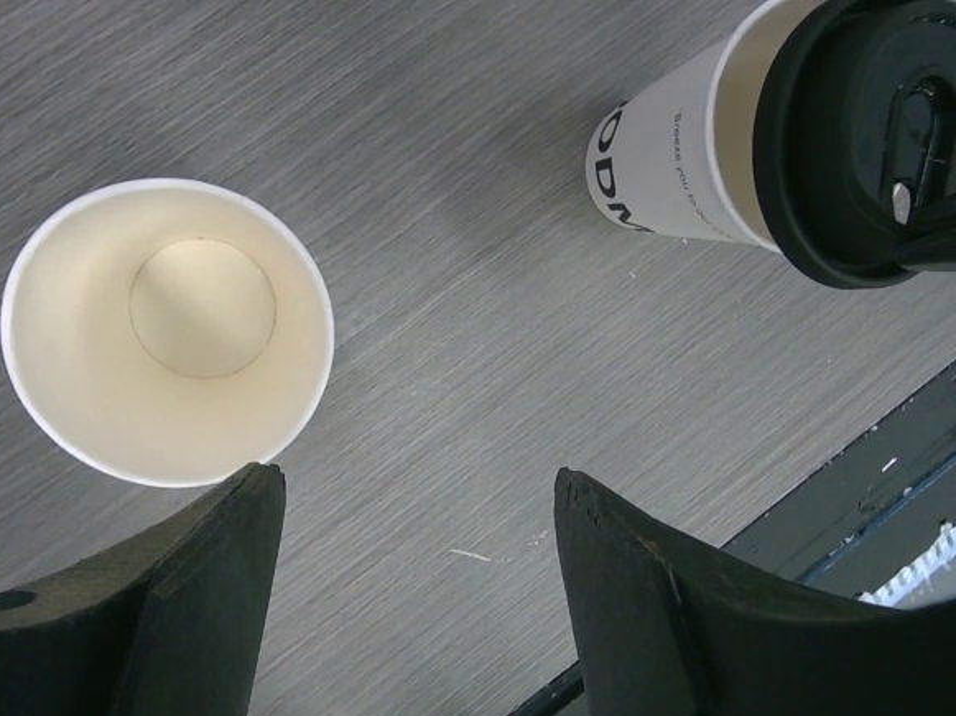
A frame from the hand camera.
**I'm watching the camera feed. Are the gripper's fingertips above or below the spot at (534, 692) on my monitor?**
above

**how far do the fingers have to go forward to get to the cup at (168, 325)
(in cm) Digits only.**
12.2

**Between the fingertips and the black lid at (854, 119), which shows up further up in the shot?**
the black lid at (854, 119)

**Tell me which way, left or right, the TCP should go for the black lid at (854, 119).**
right

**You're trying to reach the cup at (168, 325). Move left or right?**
left

